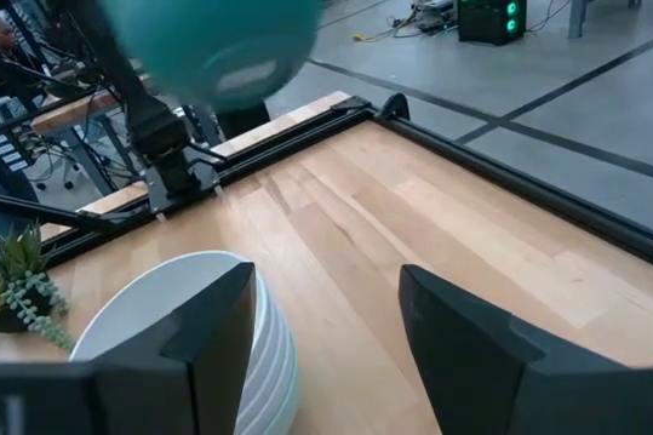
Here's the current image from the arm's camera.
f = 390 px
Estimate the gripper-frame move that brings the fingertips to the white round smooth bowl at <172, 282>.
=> 11.1 cm to the left, 10.5 cm down and 17.9 cm forward
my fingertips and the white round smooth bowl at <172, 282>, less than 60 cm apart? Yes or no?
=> yes
